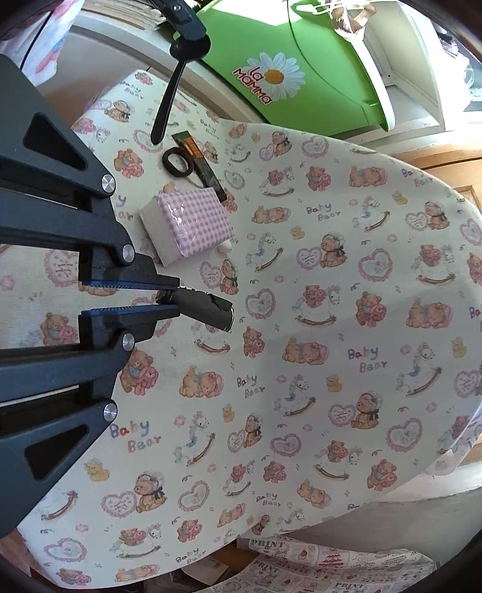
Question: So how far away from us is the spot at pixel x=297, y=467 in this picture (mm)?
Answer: The camera is separated from the spot at pixel x=297, y=467 by 193 mm.

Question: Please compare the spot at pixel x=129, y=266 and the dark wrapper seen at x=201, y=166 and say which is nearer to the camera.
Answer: Of the spot at pixel x=129, y=266 and the dark wrapper seen at x=201, y=166, the camera is closer to the spot at pixel x=129, y=266.

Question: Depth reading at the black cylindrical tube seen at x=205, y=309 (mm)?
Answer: The range from the camera to the black cylindrical tube seen at x=205, y=309 is 130 mm.

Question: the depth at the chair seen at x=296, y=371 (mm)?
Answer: Along the camera's viewing axis, the chair seen at x=296, y=371 is 219 mm out.

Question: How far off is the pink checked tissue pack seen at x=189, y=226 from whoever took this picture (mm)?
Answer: Seen from the camera, the pink checked tissue pack seen at x=189, y=226 lies at a depth of 160 mm.

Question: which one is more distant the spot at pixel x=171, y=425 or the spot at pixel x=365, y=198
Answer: Of the spot at pixel x=171, y=425 and the spot at pixel x=365, y=198, the more remote from the camera is the spot at pixel x=365, y=198.

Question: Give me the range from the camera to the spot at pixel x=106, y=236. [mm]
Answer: Looking through the camera, the spot at pixel x=106, y=236 is about 65 mm away.

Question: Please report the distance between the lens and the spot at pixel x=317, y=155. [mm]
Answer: The camera is separated from the spot at pixel x=317, y=155 by 224 mm.

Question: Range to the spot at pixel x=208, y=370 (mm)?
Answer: In this image, the depth of the spot at pixel x=208, y=370 is roughly 187 mm.

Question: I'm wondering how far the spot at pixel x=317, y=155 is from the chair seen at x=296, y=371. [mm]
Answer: Measured in 3D, the distance from the chair seen at x=296, y=371 to the spot at pixel x=317, y=155 is 250 mm.

